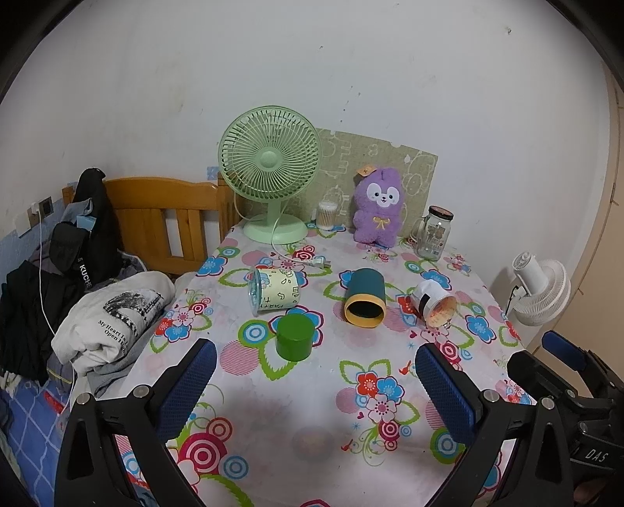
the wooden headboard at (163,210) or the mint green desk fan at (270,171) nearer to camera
The mint green desk fan
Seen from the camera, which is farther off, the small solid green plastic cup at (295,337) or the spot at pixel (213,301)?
The spot at pixel (213,301)
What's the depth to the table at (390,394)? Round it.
28 cm
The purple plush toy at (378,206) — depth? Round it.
60 cm
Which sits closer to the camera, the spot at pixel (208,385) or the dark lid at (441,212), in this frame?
The spot at pixel (208,385)
